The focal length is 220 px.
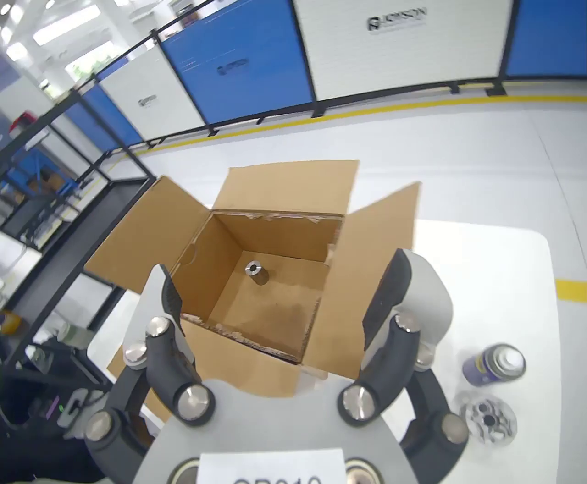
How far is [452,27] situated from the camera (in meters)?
1.338

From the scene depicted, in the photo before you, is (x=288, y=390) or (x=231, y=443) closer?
(x=231, y=443)

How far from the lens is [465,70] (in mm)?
1514

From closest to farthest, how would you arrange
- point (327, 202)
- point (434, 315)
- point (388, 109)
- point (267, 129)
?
point (434, 315) < point (327, 202) < point (388, 109) < point (267, 129)

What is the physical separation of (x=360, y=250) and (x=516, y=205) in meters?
1.328

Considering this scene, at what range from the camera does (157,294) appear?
0.315 ft

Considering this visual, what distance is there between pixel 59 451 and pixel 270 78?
2.846 metres

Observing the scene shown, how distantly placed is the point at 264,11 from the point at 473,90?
1.874 m

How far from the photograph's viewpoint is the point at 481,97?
5.130 ft

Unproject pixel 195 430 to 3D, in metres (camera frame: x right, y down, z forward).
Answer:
(-0.022, 0.046, 0.054)

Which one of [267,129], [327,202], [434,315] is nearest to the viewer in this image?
[434,315]

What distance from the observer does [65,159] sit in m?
3.077

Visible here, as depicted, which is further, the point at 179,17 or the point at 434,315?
the point at 179,17

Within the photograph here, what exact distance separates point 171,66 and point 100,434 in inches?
127.97

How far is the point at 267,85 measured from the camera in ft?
7.162

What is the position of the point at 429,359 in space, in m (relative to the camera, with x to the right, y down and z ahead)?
(0.054, 0.042, 0.079)

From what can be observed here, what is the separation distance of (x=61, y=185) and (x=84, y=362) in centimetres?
338.3

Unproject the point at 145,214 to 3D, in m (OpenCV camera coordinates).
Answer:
(-0.261, -0.060, 0.412)

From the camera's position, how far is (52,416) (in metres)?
1.021

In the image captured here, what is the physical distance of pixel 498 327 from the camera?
0.325 meters

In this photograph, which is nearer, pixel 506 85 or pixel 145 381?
pixel 145 381

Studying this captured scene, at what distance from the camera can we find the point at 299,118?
2.330 m

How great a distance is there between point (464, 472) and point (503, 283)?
286 millimetres
